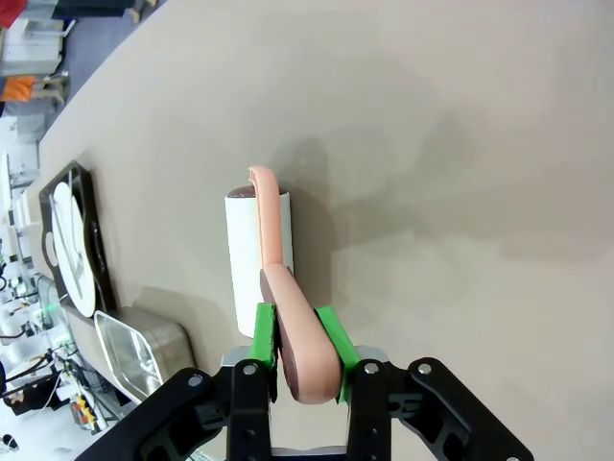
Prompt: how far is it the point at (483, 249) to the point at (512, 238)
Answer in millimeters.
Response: 19 mm

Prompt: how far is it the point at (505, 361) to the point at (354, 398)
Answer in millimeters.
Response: 144 mm

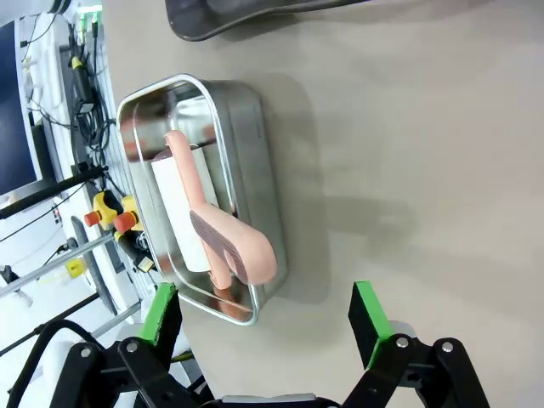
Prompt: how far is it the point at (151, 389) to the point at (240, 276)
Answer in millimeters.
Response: 80 mm

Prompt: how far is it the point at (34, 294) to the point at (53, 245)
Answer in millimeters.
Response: 283 mm

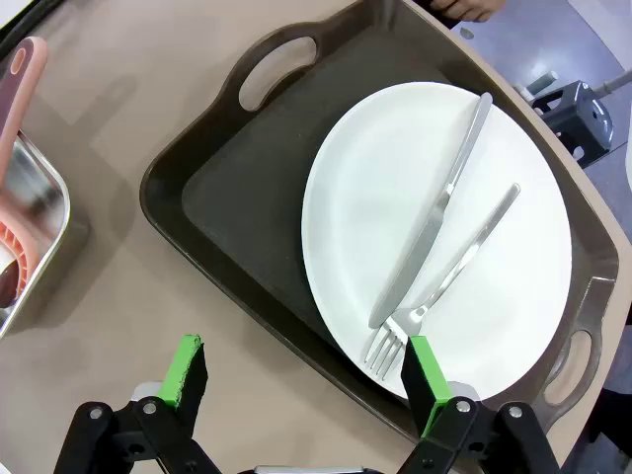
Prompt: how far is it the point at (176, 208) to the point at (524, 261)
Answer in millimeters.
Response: 290 mm

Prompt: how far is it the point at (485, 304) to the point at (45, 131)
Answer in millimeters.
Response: 386 mm

